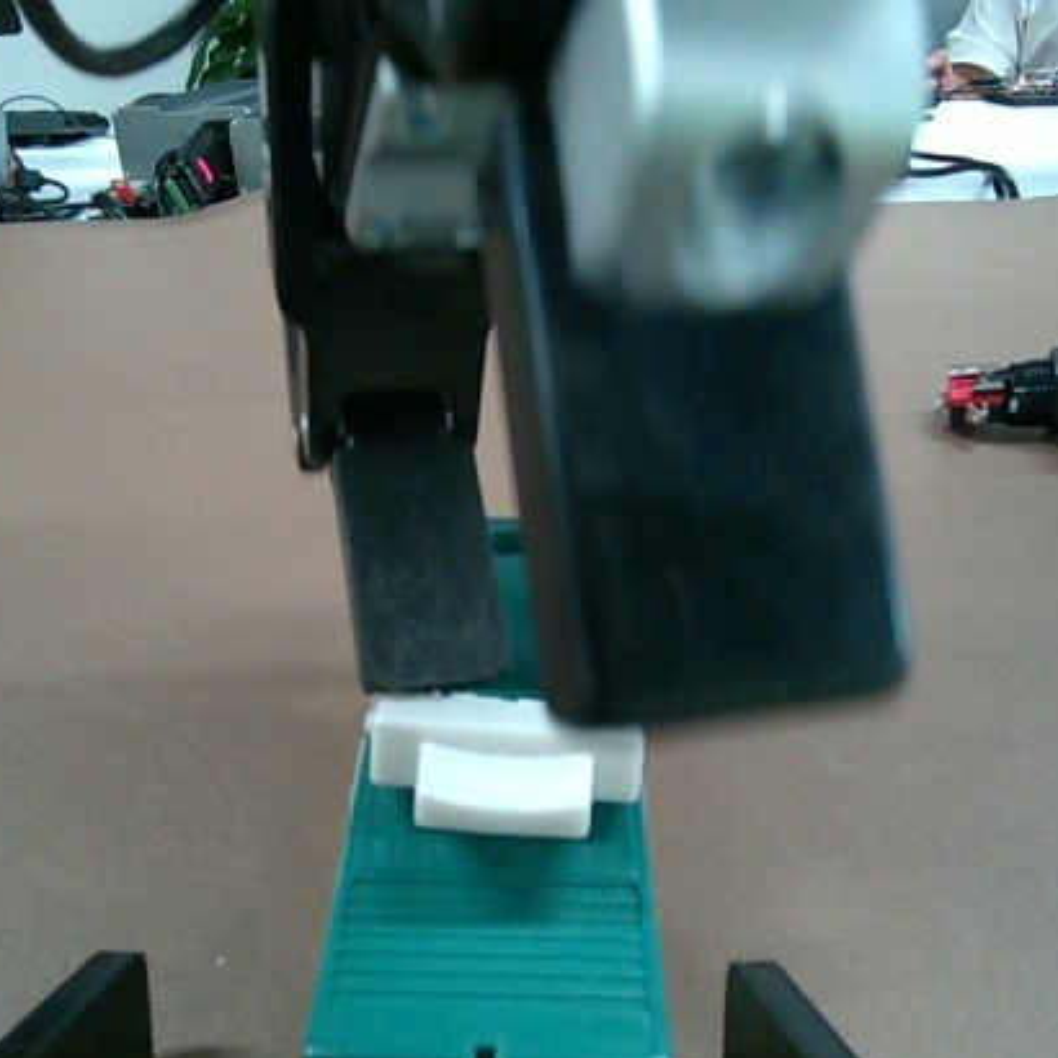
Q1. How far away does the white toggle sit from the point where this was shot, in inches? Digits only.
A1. 5.2

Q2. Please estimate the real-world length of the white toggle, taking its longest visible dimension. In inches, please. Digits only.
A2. 0.9

